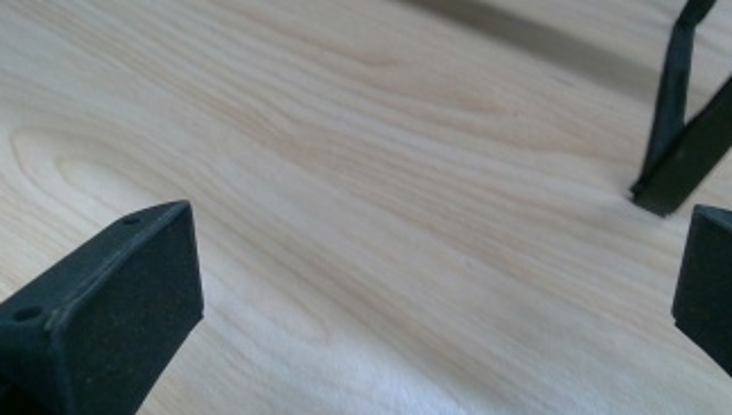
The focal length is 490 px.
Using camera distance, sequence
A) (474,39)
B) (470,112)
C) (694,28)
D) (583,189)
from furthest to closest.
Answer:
(694,28) > (474,39) > (470,112) > (583,189)

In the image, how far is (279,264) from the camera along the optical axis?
14.2 centimetres

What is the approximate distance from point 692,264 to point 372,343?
0.076 meters

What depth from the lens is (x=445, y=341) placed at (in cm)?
13.2

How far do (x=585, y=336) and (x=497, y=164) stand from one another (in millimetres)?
71

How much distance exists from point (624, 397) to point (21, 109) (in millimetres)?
207

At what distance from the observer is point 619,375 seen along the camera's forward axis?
131 millimetres

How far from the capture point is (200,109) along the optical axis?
0.183m

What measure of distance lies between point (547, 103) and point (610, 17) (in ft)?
0.413

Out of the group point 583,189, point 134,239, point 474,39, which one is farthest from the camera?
point 474,39

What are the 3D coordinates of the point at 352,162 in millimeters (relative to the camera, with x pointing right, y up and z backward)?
(-5, 16, -175)

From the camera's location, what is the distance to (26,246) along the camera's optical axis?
0.448 ft

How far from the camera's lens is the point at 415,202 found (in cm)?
16.5

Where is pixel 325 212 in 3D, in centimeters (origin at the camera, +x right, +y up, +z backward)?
(-1.3, -0.1, -15.7)

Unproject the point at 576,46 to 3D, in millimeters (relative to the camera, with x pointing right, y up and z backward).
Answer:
(115, 88, -259)

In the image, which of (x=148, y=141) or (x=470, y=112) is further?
(x=470, y=112)

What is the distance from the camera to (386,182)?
0.170 metres

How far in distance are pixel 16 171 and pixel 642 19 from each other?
0.334 m

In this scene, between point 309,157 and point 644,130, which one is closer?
point 309,157

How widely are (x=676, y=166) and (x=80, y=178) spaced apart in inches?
7.64

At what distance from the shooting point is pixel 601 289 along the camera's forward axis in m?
0.150

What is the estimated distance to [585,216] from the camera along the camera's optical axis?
17.0 centimetres
